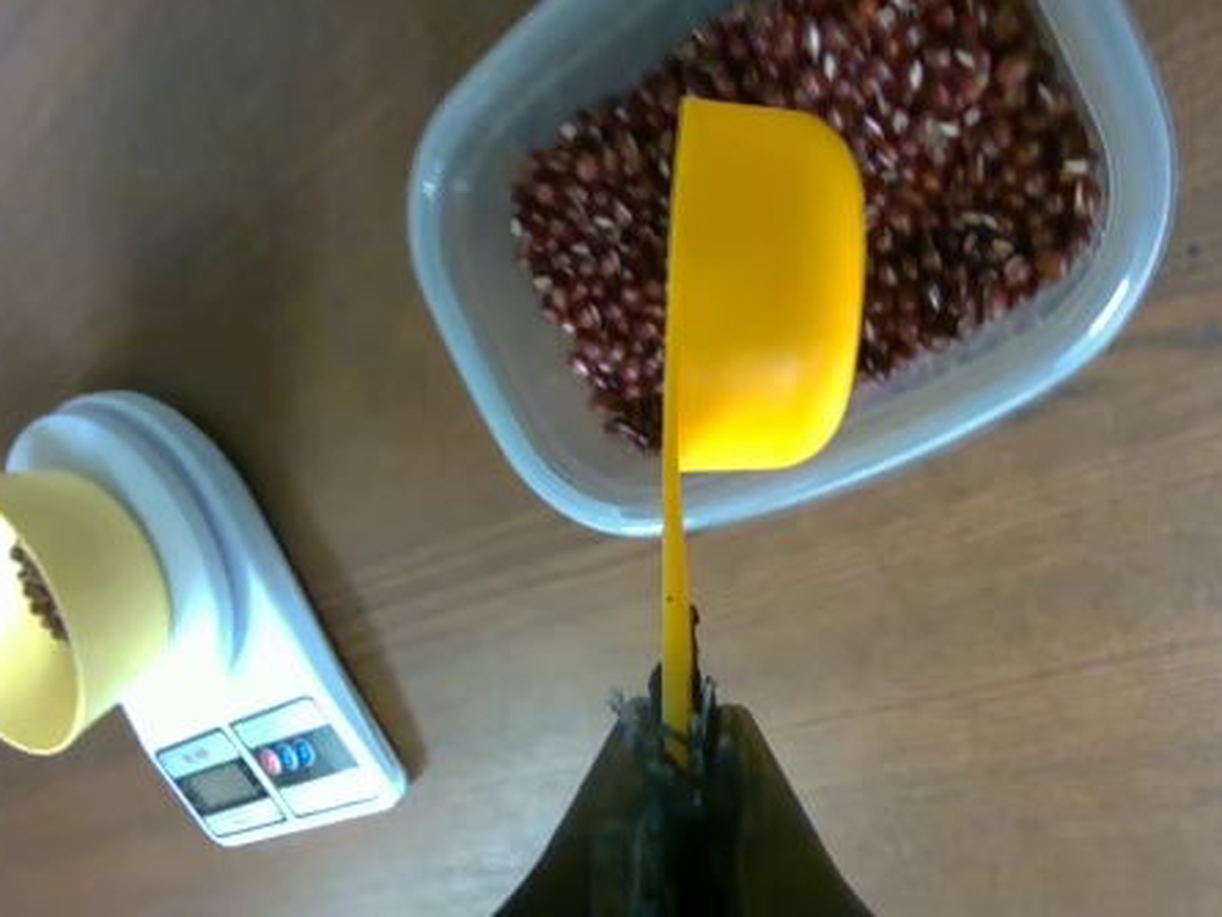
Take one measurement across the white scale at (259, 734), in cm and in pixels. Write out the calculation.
Physical span ≈ 21.8 cm
Opposite edges: (75, 402), (311, 826)
Apparent span = √((311 − 75)² + (826 − 402)²) = 485 px
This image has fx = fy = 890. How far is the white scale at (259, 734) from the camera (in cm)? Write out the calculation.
Depth = focal length × physical span / apparent span = 890 × 21.8 / 485 = 40.0 cm
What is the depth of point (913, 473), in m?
0.258
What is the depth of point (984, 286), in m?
0.198
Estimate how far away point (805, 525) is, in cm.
27.7
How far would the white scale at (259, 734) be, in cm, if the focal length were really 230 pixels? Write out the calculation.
Depth = focal length × physical span / apparent span = 230 × 21.8 / 485 = 10.3 cm
